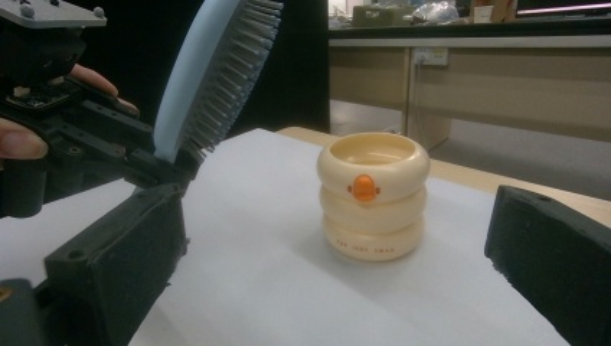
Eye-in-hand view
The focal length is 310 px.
Find the bristles. Give the pixel, then the depth in centimeters. Not visible? Then just say "None".
=> 232,80, 18 cm
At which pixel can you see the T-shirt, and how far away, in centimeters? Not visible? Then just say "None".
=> None
Is an orange beak visible? Answer yes or no.
=> yes
